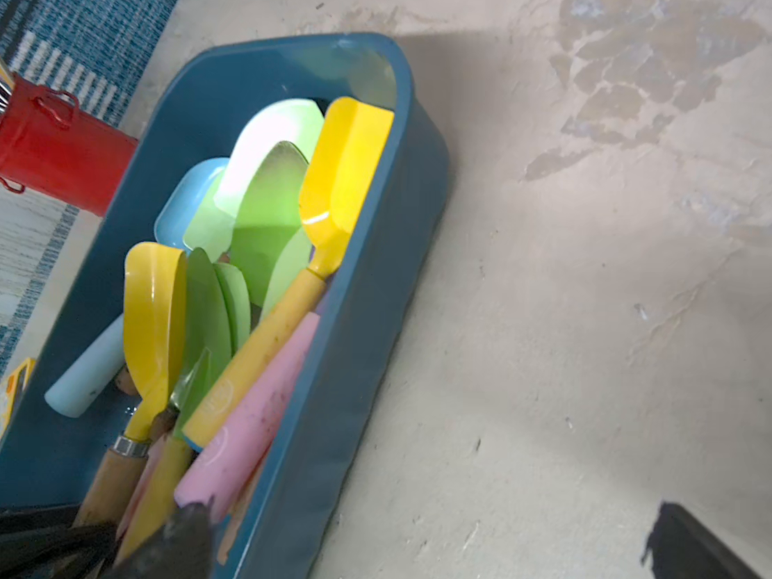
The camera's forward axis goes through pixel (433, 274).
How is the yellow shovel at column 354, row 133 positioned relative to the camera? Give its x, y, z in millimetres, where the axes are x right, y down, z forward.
-47, -77, 280

